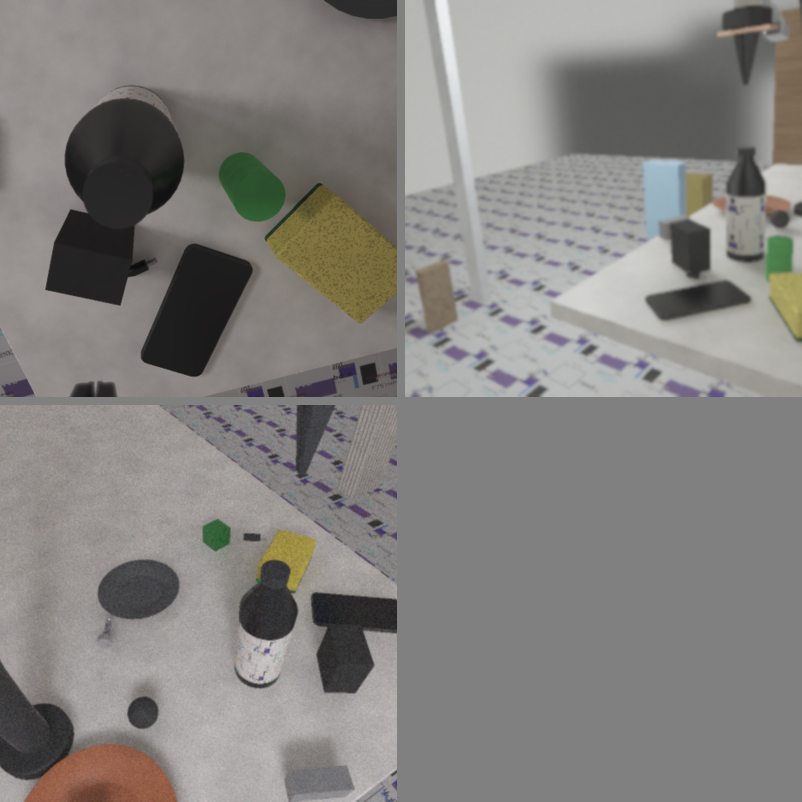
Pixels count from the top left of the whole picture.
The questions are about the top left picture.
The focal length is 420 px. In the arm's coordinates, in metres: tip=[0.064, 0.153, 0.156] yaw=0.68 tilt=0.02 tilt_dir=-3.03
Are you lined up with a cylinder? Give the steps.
Cylinder: at (252, 187)
Going straight down, the gripper lands at: (123, 211)
Error right in the picture ≈ 0.088 m
Error up in the picture ≈ -0.031 m (measured in the arm's xy plane; from this camera angle, the point appears above the landing spot)
Picture right, in the arm's axes = (cos(yaw), sin(yaw)) = (cos(0.68), sin(0.68)) = (0.778, 0.629)
Picture up, in the arm's axes = (-sin(yaw), cos(yaw)) = (-0.629, 0.778)
Move = error right × picture right + error up × picture up = 0.088 × (0.778, 0.629) + (-0.031) × (-0.629, 0.778) = (0.088, 0.031) m
New position = tip + move = (0.064, 0.153) + (0.088, 0.031) = (0.152, 0.184) m
Distance to move = √(0.088² + 0.031²) = 0.093 m
Lined up (within 0.02 m)? 0.093 ≥ 0.02, so no
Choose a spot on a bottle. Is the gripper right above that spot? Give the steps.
Bottle: at (120, 177)
Going straight down, the gripper lands at: (123, 211)
Error right in the picture ≈ -0.001 m
Error up in the picture ≈ 0.015 m
Picture right, in the arm's axes = (cos(yaw), sin(yaw)) = (cos(0.68), sin(0.68)) = (0.778, 0.629)
Picture up, in the arm's axes = (-sin(yaw), cos(yaw)) = (-0.629, 0.778)
Move = error right × picture right + error up × picture up = -0.001 × (0.778, 0.629) + 0.015 × (-0.629, 0.778) = (-0.010, 0.011) m
New position = tip + move = (0.064, 0.153) + (-0.010, 0.011) = (0.054, 0.164) m
Distance to move = √((-0.010)² + 0.011²) = 0.015 m
Lined up (within 0.02 m)? 0.015 < 0.02, so yes
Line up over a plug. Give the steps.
Plug: at (141, 267)
Going straight down, the gripper lands at: (123, 211)
Error right in the picture ≈ 0.002 m
Error up in the picture ≈ -0.125 m
Picture right, in the arm's axes = (cos(yaw), sin(yaw)) = (cos(0.68), sin(0.68)) = (0.778, 0.629)
Picture up, in the arm's axes = (-sin(yaw), cos(yaw)) = (-0.629, 0.778)
Move = error right × picture right + error up × picture up = 0.002 × (0.778, 0.629) + (-0.125) × (-0.629, 0.778) = (0.080, -0.096) m
New position = tip + move = (0.064, 0.153) + (0.080, -0.096) = (0.144, 0.057) m
Distance to move = √(0.080² + (-0.096)²) = 0.125 m
Lined up before the move (within 0.02 m)? 0.125 ≥ 0.02, so no
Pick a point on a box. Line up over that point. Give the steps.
Box: at (91, 259)
Going straight down, the gripper lands at: (123, 211)
Error right in the picture ≈ -0.034 m
Error up in the picture ≈ -0.084 m
Picture right, in the arm's axes = (cos(yaw), sin(yaw)) = (cos(0.68), sin(0.68)) = (0.778, 0.629)
Picture up, in the arm's axes = (-sin(yaw), cos(yaw)) = (-0.629, 0.778)
Move = error right × picture right + error up × picture up = -0.034 × (0.778, 0.629) + (-0.084) × (-0.629, 0.778) = (0.026, -0.087) m
New position = tip + move = (0.064, 0.153) + (0.026, -0.087) = (0.090, 0.066) m
Distance to move = √(0.026² + (-0.087)²) = 0.091 m
Lined up before the move (within 0.02 m)? 0.091 ≥ 0.02, so no
